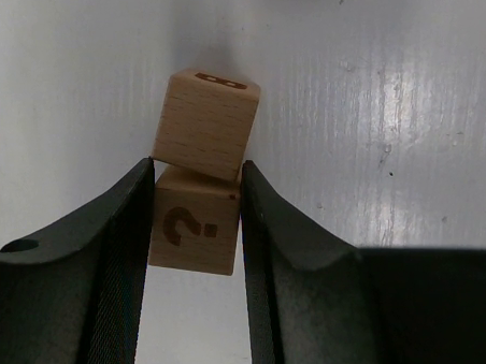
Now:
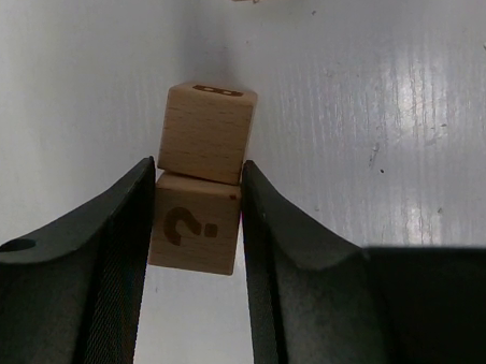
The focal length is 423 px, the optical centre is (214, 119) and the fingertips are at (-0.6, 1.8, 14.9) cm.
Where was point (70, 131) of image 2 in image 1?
[67, 101]
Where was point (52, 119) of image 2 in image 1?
[48, 86]
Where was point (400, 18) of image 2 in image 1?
[430, 18]
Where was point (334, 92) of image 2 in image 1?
[352, 88]
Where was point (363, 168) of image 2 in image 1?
[372, 169]
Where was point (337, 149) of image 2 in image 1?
[347, 147]
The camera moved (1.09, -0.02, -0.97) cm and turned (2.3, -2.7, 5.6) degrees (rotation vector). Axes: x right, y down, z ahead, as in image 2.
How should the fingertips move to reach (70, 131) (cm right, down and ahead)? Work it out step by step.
Same point in image 1: (67, 101)
Lens distortion: small
Corrected for the turn = (67, 101) rotated by (-2.3, 2.7, -5.6) degrees = (89, 131)
Parallax in x = 89 - 70 = 19 px
Pixels from centre = 89 - 214 = -125 px
Depth = (focal length * move right - pixels from centre * move ahead) / parallax = (423 * 1.09 - (-125) * (-0.97)) / 19 = (461.07 - 121.25) / 19 = 339.82 / 19 = 17.9 cm
Right of the camera = (x - centre x) * depth / focal length = (70 - 214) * 17.9 / 423 = -6.1 cm
Down from the camera = (y - centre y) * depth / focal length = (131 - 119) * 17.9 / 423 = 0.5 cm
Offset = (right, down, depth) - fingertips = (-6.1, 0.5, 17.9) - (-0.6, 1.8, 14.9) = (-5.5, -1.3, 3.0) cm
Between the fingers? no
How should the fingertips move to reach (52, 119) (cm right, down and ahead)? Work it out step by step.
Same point in image 1: (48, 86)
Lens distortion: small
Corrected for the turn = (48, 86) rotated by (-2.3, 2.7, -5.6) degrees = (69, 119)
Parallax in x = 69 - 52 = 17 px
Pixels from centre = 69 - 214 = -145 px
Depth = (focal length * move right - pixels from centre * move ahead) / parallax = (423 * 1.09 - (-145) * (-0.97)) / 17 = (461.07 - 140.65) / 17 = 320.42 / 17 = 18.8 cm
Right of the camera = (x - centre x) * depth / focal length = (52 - 214) * 18.8 / 423 = -7.2 cm
Down from the camera = (y - centre y) * depth / focal length = (119 - 119) * 18.8 / 423 = 0.0 cm
Offset = (right, down, depth) - fingertips = (-7.2, 0.0, 18.8) - (-0.6, 1.8, 14.9) = (-6.6, -1.8, 3.9) cm
Between the fingers? no
